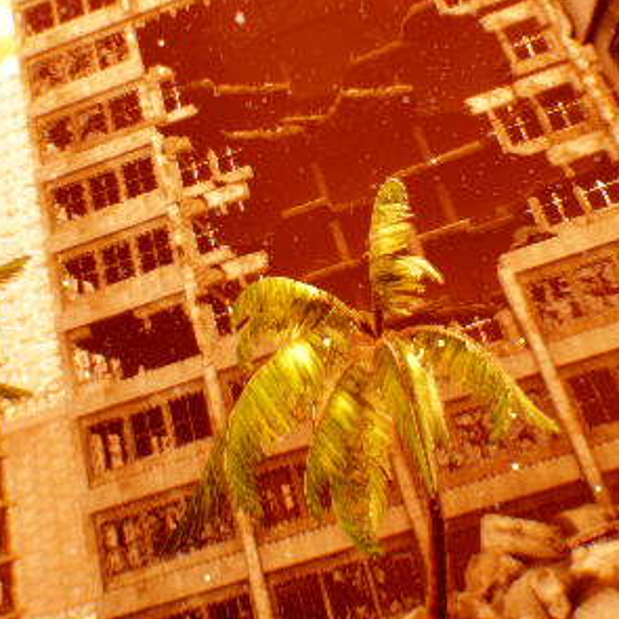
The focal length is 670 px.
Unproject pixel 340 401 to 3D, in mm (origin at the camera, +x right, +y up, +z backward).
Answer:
(428, -1217, -9888)

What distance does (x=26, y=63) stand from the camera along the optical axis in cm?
2650

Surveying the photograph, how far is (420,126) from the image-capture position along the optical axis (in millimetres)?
30581

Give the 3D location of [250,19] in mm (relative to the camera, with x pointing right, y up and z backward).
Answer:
(-3098, 15216, -33015)

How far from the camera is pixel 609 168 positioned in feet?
80.7

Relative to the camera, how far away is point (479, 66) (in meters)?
32.5

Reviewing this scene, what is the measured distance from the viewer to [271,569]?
21.2m

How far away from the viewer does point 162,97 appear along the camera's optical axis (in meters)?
26.6

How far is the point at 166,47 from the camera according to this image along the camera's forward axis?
28809 mm

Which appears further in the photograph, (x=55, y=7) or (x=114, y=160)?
(x=55, y=7)

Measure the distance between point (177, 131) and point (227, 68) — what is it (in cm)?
441

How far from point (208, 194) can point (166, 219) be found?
1780 mm

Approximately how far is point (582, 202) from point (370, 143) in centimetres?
1193

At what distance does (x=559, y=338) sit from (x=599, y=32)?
13.1m

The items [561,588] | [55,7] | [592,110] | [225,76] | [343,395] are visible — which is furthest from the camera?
[225,76]

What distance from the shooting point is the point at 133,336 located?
28023 millimetres

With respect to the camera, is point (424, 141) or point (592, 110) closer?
point (592, 110)

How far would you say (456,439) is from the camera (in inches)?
824

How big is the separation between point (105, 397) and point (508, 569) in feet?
43.5

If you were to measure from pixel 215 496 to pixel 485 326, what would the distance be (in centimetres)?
2342

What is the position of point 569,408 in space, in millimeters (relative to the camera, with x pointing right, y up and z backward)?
(7455, -2635, -20297)

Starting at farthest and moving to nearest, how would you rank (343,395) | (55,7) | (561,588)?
1. (55,7)
2. (561,588)
3. (343,395)

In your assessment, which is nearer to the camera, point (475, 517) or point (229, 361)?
point (475, 517)
